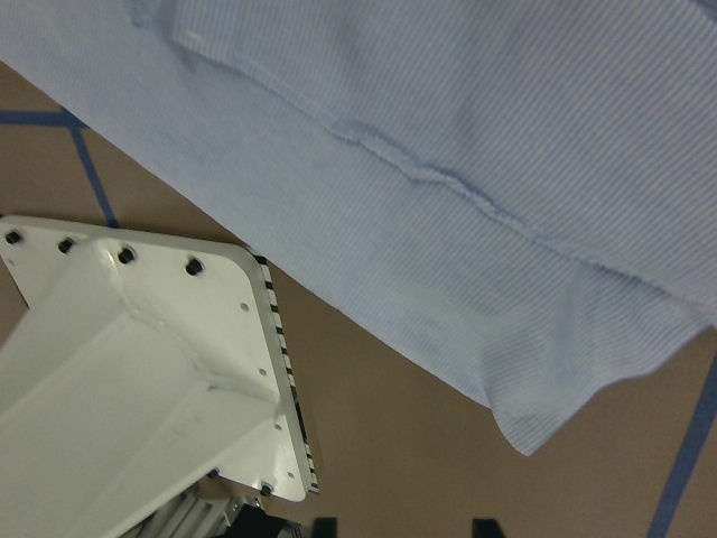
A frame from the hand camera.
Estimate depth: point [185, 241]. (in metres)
Roughly 0.36 m.
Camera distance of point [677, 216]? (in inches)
Roughly 8 in.
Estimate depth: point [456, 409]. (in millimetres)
Maybe 345 mm.
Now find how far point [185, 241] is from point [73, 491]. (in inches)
Around 7 in.
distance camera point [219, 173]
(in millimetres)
It's about 292 mm away.
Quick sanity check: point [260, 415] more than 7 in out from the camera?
yep
